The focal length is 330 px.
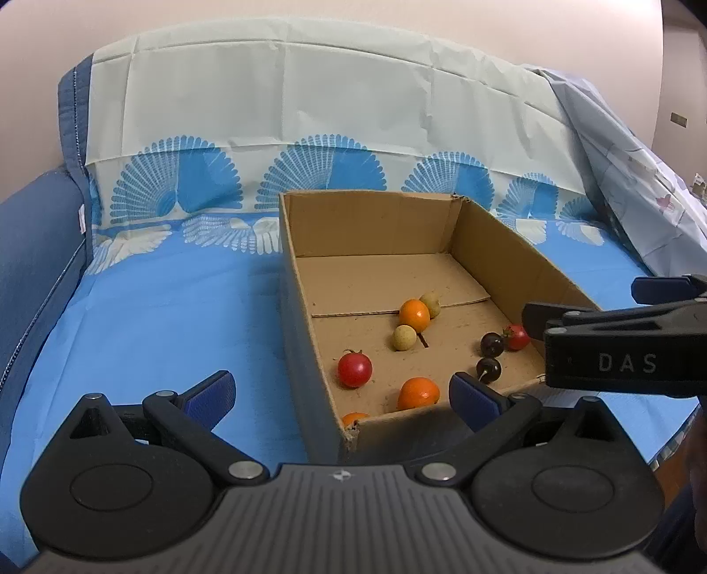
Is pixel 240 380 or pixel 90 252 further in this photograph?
pixel 90 252

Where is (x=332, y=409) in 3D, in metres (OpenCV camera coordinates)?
(-0.006, 0.057, 0.159)

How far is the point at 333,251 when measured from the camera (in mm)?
484

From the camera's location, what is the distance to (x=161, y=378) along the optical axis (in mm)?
310

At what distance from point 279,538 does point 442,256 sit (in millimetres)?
519

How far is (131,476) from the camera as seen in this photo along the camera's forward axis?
0.049 metres

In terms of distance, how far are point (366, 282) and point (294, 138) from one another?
1.110ft

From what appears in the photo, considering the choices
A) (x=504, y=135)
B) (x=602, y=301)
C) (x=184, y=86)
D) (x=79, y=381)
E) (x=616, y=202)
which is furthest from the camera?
(x=616, y=202)

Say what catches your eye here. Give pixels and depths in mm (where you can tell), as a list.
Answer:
- open cardboard box (305, 282)
- dark blue cushion (31, 247)
- blue fan-patterned cloth (168, 318): 385 mm

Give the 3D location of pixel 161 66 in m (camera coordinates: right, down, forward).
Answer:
(-0.349, -0.436, 0.436)

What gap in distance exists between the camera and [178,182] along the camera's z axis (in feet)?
1.788

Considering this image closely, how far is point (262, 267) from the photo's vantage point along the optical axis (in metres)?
0.496

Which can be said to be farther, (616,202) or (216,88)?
(616,202)

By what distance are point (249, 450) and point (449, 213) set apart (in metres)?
0.425

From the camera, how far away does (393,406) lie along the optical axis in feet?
0.959

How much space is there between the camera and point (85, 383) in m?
0.278

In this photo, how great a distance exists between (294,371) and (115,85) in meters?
0.633

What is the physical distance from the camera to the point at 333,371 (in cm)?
32.0
